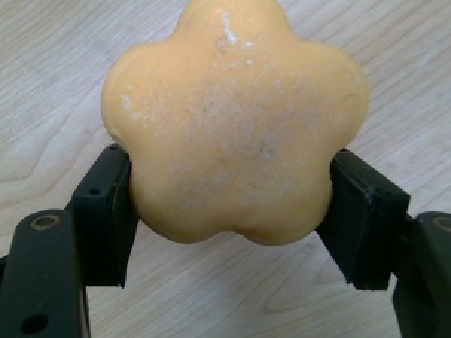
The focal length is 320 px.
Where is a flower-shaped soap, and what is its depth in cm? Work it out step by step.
Pixel: (235, 103)
Edge pixels: (130, 50), (329, 202)
Size in pixels = sqrt((329 - 130)^2 + (202 - 50)^2) = 250 px
Physical size: about 6.5 cm
Distance from the camera = focal length * physical size / size in pixels = 320 * 6.5 / 250 = 8.3 cm
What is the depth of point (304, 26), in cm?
13.1
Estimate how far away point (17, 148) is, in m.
0.15
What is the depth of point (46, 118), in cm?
14.2
